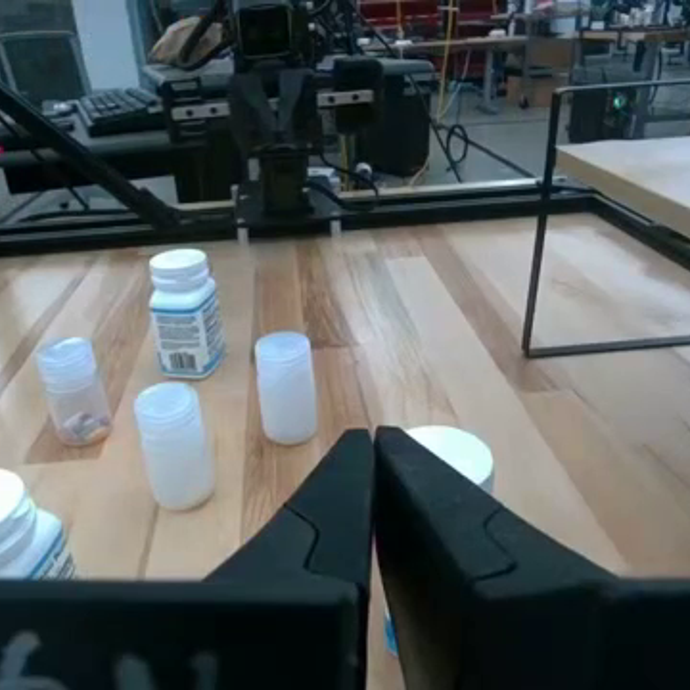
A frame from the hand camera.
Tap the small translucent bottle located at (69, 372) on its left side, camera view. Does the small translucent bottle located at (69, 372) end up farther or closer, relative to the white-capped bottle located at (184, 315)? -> closer
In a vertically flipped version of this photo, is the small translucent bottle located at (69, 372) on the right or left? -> left
